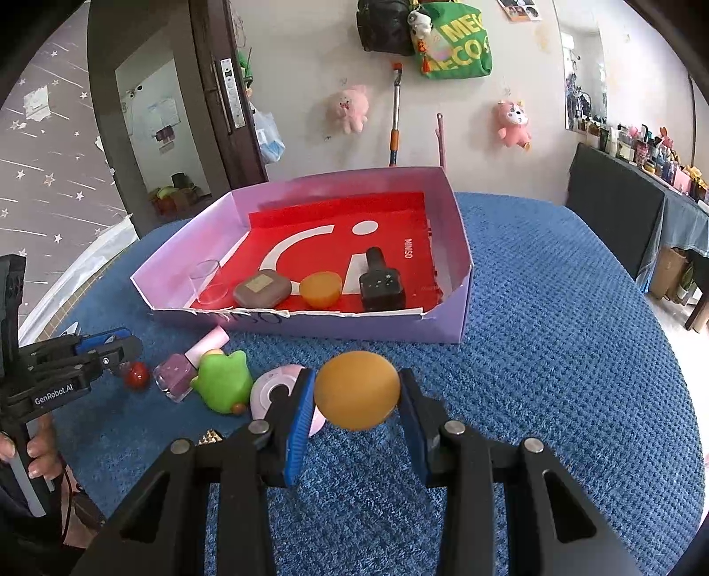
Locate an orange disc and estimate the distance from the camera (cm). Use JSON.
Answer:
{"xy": [357, 390], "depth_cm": 10.8}

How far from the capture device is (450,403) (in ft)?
0.502

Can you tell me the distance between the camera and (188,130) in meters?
2.846

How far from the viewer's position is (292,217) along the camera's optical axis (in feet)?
1.198

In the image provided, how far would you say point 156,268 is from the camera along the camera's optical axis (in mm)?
248

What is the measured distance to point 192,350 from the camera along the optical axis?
0.199 meters

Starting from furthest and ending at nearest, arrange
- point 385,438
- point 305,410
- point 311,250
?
point 311,250 > point 385,438 > point 305,410

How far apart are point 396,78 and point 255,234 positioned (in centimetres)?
107.7

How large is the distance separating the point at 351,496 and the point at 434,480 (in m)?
0.082

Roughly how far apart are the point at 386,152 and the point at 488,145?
0.502 m

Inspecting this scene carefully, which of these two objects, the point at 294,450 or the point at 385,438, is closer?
the point at 294,450

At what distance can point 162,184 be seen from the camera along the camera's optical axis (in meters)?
3.484

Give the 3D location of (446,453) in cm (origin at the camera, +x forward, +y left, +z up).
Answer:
(7.0, -2.7, -4.4)

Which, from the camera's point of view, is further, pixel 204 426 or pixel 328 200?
pixel 328 200

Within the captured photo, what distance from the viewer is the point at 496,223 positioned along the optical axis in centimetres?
31.3

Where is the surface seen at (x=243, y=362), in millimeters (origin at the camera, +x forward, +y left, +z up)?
(177, 79, -38)

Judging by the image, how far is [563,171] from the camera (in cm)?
97.5

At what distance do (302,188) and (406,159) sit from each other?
40.66 inches
